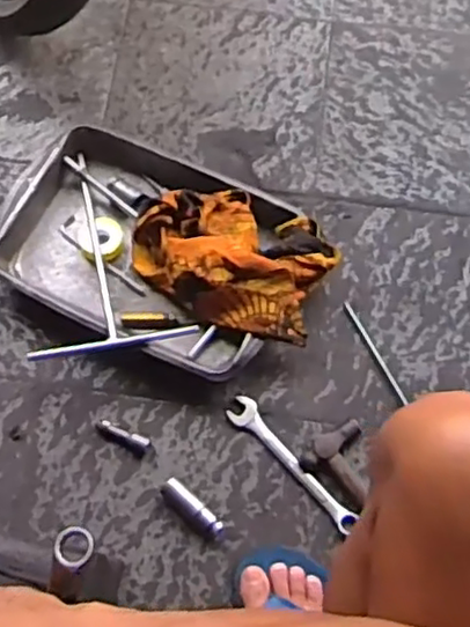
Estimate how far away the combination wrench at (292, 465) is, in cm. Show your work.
Opposite edges: (233, 400), (355, 523)
True size across the line of sight ≈ 19.8 cm
Size in pixels = √((355 − 233)² + (523 − 400)²) = 173 px
Focal length ≈ 750 px
Distance = focal length × true size ÷ size in pixels = 750 × 19.8 ÷ 173 = 85.8 cm
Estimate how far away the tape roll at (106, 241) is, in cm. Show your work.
Opposite edges: (76, 238), (124, 238)
True size across the line of sight ≈ 6.0 cm
Size in pixels = 124 − 76 = 48 px
Distance = focal length × true size ÷ size in pixels = 750 × 6.0 ÷ 48 = 93.8 cm
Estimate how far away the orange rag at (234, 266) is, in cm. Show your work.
Opposite edges: (135, 222), (309, 292)
True size across the line of sight ≈ 22.9 cm
Size in pixels = √((309 − 135)² + (292 − 222)²) = 188 px
Distance = focal length × true size ÷ size in pixels = 750 × 22.9 ÷ 188 = 91.4 cm
